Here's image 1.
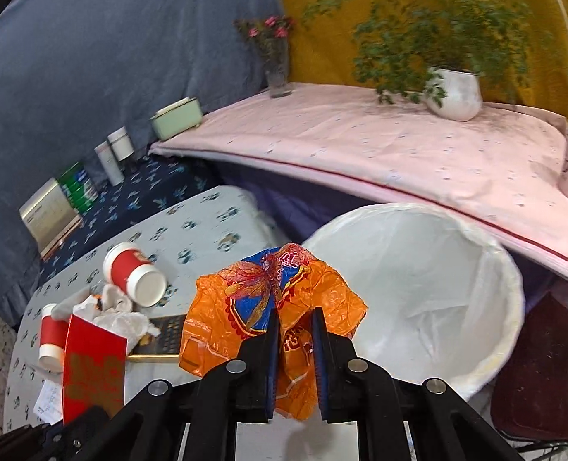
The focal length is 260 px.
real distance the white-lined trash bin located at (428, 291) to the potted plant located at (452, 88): 48.1 cm
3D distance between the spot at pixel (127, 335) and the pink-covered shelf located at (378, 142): 49.7 cm
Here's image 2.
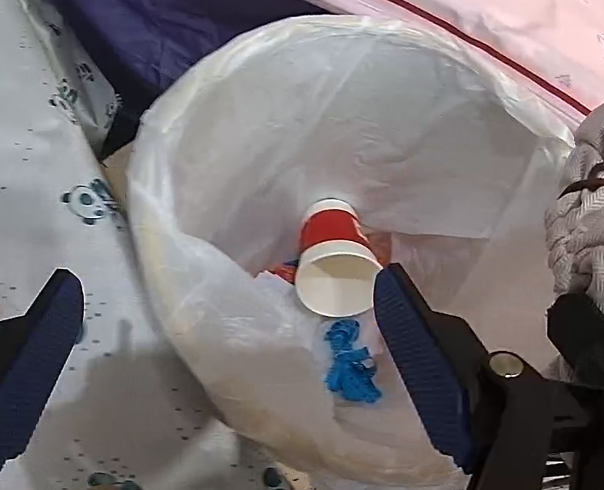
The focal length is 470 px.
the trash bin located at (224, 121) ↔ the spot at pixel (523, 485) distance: 22.8 cm
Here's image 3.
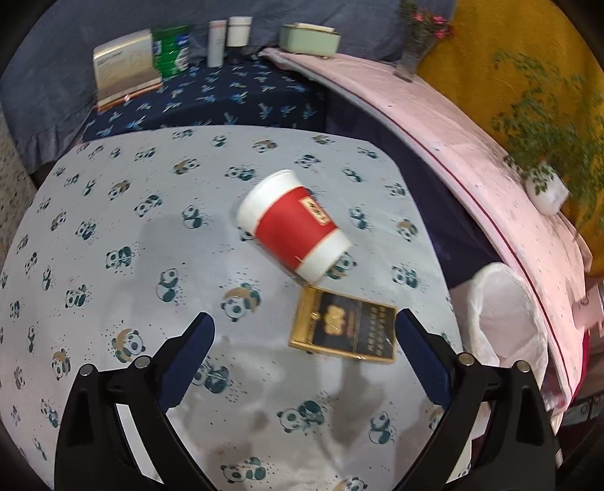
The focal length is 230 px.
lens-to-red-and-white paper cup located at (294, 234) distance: 18.5 cm
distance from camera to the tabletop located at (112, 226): 20.1 cm
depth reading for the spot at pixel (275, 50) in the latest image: 62.0 cm
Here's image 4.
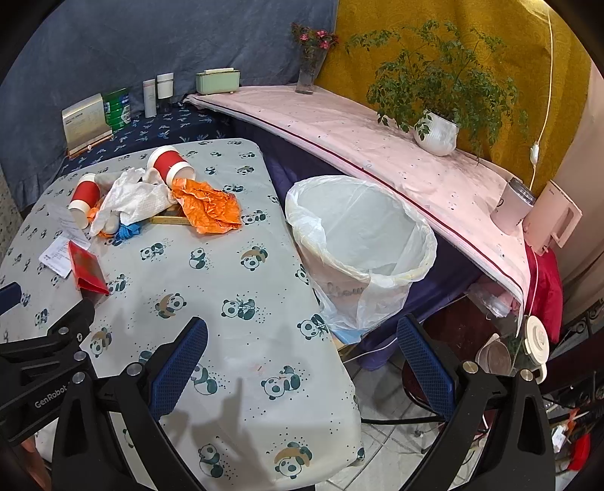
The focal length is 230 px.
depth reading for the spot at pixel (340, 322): 31.2 cm
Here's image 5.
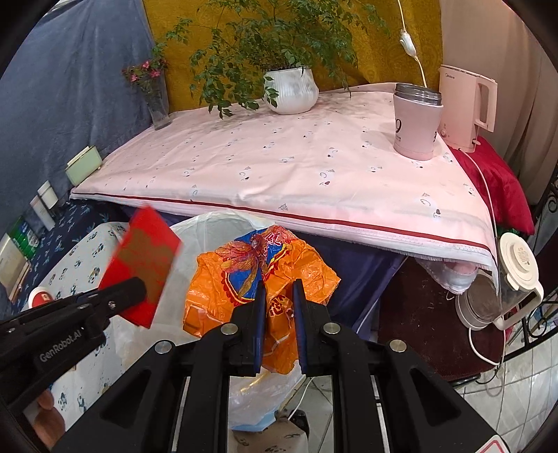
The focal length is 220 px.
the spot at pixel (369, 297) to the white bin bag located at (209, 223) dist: 44.8 cm
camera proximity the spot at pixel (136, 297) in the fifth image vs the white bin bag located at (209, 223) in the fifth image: The spot at pixel (136, 297) in the fifth image
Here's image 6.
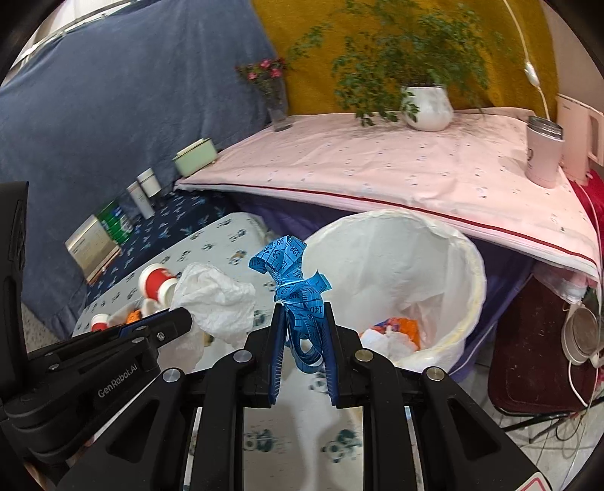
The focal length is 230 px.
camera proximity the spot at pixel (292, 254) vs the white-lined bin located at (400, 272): The spot at pixel (292, 254)
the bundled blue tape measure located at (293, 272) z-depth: 12.0 cm
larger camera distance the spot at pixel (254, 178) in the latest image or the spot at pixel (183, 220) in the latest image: The spot at pixel (183, 220) in the latest image
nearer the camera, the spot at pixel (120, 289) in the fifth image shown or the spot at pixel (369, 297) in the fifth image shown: The spot at pixel (120, 289) in the fifth image shown
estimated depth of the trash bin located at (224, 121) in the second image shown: 24.6 cm
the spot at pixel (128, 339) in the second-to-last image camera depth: 16.5 cm
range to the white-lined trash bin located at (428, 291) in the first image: 35.8 cm
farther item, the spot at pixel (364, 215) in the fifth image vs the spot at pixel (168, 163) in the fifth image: The spot at pixel (168, 163) in the fifth image
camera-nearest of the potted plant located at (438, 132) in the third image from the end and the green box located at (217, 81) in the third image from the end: The potted plant
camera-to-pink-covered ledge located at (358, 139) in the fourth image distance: 57.4 cm
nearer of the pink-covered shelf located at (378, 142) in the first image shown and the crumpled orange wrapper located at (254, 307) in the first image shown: The crumpled orange wrapper
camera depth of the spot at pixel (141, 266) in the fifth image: 14.0 cm
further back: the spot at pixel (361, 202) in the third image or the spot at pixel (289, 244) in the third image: The spot at pixel (361, 202) in the third image
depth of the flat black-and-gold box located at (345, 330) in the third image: 18.1 cm
